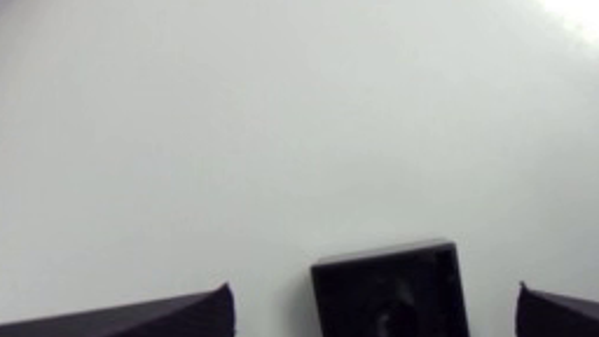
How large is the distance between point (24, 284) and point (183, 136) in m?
0.07

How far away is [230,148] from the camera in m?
0.14

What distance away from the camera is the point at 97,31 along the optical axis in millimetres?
148

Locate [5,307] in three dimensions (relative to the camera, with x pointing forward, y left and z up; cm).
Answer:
(14.8, 9.6, -4.4)

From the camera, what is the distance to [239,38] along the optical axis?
0.14 meters

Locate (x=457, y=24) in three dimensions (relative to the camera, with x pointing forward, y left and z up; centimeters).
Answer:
(13.3, -4.1, 3.9)

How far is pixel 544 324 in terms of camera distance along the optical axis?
0.09 metres

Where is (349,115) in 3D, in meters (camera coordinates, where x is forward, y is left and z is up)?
(0.136, -0.013, 0.014)

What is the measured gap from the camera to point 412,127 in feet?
0.44

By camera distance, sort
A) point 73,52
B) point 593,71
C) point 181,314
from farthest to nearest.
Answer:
point 73,52
point 593,71
point 181,314

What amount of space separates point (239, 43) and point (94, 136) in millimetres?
50

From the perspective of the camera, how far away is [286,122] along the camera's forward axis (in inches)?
5.43

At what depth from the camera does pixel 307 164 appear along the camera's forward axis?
0.14 m

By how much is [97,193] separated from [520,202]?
0.382ft

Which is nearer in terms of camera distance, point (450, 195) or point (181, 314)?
point (181, 314)

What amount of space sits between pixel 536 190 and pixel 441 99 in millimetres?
35

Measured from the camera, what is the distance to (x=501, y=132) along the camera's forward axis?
13.0 cm

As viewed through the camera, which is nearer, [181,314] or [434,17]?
[181,314]

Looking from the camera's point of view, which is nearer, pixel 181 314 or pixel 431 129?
pixel 181 314

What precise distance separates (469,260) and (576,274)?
0.100ft

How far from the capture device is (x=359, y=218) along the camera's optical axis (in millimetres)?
134

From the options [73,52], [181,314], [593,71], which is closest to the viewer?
[181,314]

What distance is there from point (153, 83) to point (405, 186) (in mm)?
75
